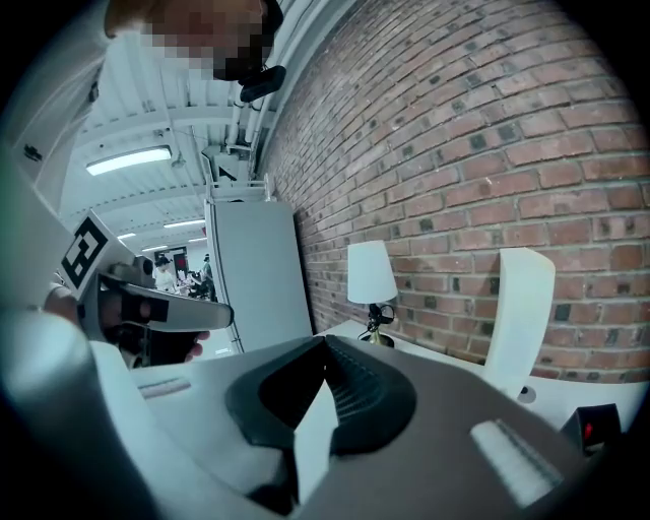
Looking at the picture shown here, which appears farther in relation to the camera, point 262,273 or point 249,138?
point 249,138

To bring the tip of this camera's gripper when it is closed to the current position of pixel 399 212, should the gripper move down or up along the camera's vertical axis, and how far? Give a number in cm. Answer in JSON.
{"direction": "up", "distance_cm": 21.1}

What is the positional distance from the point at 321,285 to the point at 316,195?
576mm

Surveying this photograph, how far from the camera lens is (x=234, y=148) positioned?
5.071ft

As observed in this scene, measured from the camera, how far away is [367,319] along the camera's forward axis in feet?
2.228

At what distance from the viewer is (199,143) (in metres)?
1.530

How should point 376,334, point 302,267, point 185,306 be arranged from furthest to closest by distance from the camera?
point 302,267 → point 376,334 → point 185,306

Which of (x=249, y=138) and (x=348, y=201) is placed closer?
(x=348, y=201)

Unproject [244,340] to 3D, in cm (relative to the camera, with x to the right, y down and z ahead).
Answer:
(-49.5, 50.0, 82.5)

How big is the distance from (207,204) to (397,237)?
996 mm

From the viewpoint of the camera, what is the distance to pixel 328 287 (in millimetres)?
930

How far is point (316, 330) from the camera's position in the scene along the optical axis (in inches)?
47.31

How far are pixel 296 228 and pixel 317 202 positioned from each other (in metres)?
0.383

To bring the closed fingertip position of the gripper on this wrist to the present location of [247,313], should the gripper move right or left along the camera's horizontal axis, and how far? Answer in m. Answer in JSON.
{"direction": "left", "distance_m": 0.461}

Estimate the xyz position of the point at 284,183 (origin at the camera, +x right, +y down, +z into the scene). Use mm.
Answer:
(-356, -705, 1285)

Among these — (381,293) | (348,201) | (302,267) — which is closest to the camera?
(381,293)

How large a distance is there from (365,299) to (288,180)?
118.1cm

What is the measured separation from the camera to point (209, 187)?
3.792ft

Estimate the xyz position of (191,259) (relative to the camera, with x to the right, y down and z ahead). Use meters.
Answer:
(-4.306, -0.031, 4.058)

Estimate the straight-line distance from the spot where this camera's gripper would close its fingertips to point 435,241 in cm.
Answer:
44.3

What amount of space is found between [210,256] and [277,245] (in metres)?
0.416

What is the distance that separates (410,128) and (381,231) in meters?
0.365

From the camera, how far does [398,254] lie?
496mm

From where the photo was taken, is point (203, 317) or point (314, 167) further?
point (314, 167)

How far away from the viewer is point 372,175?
1.720 feet

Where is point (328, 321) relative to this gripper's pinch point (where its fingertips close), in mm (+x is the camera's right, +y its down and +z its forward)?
(39, 365, 895)

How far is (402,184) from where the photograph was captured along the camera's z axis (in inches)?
17.04
